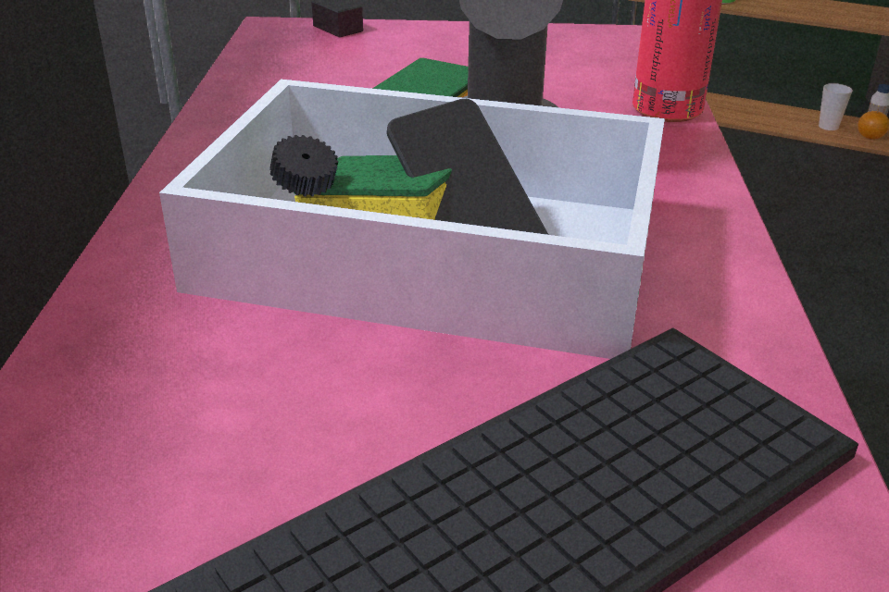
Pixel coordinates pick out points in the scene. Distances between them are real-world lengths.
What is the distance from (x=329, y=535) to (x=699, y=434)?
0.200 meters

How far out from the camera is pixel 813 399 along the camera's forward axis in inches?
21.87

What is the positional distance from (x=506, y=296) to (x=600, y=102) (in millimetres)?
406

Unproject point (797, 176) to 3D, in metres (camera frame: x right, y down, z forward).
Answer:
(0.844, -0.287, 2.296)

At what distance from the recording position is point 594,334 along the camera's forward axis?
22.80 inches

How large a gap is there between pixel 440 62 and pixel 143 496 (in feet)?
1.833

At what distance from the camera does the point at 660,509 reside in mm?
464

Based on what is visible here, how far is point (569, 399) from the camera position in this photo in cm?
52.9

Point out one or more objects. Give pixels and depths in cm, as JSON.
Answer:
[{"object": "keyboard", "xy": [560, 490], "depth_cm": 47.4}]

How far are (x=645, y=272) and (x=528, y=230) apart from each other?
91mm

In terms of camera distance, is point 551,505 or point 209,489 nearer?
point 551,505

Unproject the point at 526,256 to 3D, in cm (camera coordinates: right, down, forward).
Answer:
(4.8, -2.3, 56.1)

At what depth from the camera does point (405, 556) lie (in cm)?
43.5

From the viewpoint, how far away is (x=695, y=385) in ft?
1.767

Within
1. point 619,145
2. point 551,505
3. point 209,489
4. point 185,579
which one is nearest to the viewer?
point 185,579

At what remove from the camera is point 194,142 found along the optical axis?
83.9cm

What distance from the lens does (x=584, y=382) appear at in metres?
0.540

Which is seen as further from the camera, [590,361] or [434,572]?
[590,361]
